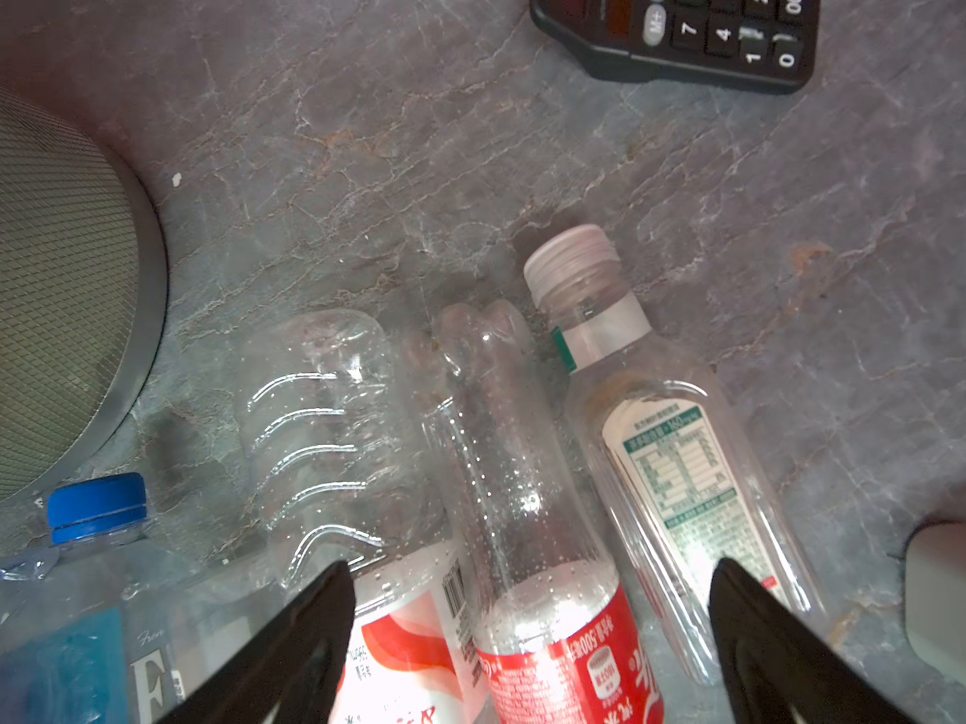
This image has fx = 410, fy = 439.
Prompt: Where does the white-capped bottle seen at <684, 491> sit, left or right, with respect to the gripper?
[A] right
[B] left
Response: A

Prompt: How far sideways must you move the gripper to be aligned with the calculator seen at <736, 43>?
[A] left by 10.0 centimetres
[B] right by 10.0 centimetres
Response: B

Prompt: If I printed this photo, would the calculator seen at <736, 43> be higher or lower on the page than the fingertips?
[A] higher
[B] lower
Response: A

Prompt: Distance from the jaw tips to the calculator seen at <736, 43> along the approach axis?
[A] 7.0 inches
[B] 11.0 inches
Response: A

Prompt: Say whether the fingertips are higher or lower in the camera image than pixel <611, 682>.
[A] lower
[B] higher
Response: B

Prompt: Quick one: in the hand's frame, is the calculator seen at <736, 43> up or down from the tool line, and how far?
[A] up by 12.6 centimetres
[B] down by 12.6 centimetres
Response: A

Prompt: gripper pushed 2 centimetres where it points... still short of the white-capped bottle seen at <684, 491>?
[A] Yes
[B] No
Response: A

